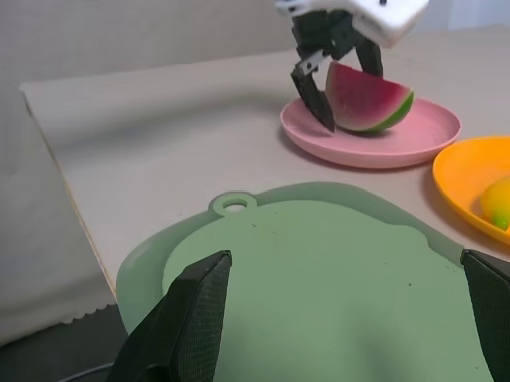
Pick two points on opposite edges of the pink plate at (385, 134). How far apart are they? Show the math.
Real size ~ 17.0 cm
Endpoints: (287, 134), (458, 134)
Size in pixels = 458 - 287 = 171 px
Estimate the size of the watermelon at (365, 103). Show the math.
Real size ~ 9.0 cm
Endpoints: (325, 90), (404, 117)
Size in pixels = sqrt((404 - 325)**2 + (117 - 90)**2) = 83 px
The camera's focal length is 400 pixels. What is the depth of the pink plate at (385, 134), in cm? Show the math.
Distance = focal length * real size / size in pixels = 400 * 17.0 / 171 = 39.8 cm
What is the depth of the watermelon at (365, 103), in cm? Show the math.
Distance = focal length * real size / size in pixels = 400 * 9.0 / 83 = 43.4 cm
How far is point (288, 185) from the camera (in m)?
0.347
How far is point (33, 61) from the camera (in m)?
0.780
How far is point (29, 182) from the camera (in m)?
0.895
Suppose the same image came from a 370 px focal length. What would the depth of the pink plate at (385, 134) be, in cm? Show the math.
Distance = focal length * real size / size in pixels = 370 * 17.0 / 171 = 36.8 cm
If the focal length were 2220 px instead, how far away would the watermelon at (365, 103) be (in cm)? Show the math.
Distance = focal length * real size / size in pixels = 2220 * 9.0 / 83 = 240.7 cm
